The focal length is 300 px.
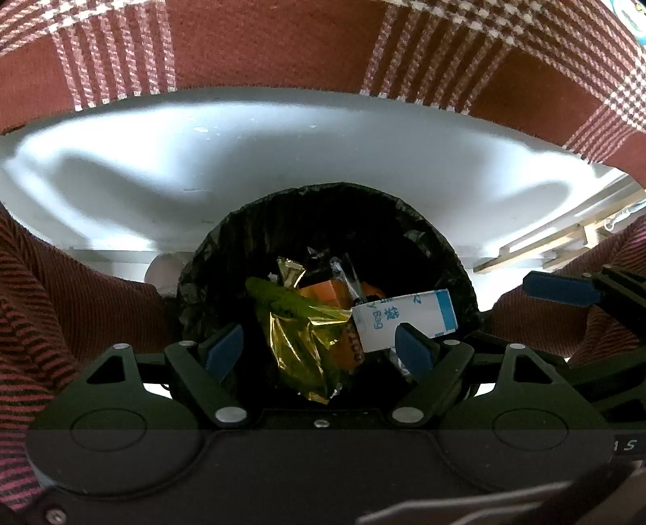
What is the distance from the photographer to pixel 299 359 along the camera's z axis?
31.0 centimetres

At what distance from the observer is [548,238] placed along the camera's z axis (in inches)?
19.90

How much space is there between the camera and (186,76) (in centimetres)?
15.4

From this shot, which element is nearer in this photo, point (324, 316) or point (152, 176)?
point (324, 316)

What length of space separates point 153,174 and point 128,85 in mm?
209

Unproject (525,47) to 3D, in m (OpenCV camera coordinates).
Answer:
(0.132, -0.134, 0.125)

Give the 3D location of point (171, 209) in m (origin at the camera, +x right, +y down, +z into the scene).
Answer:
(-0.234, -0.070, 0.427)

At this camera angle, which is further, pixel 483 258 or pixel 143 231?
pixel 483 258

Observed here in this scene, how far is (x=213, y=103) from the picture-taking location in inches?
9.50

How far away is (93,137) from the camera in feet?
0.822

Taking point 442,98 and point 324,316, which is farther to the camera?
point 324,316

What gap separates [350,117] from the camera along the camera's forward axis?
0.271 m

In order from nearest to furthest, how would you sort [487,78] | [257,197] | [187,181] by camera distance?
[487,78], [187,181], [257,197]

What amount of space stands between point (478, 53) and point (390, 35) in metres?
0.060

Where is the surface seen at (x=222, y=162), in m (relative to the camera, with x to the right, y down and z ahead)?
(-0.116, -0.108, 0.330)

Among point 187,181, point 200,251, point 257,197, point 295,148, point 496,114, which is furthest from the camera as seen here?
point 257,197

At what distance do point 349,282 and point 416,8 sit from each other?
31.0cm

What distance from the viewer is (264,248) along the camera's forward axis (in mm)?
348

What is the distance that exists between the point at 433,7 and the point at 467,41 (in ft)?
0.110

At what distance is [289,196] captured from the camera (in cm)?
29.6

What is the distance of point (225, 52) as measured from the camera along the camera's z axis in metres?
0.143

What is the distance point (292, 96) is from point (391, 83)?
10.5cm
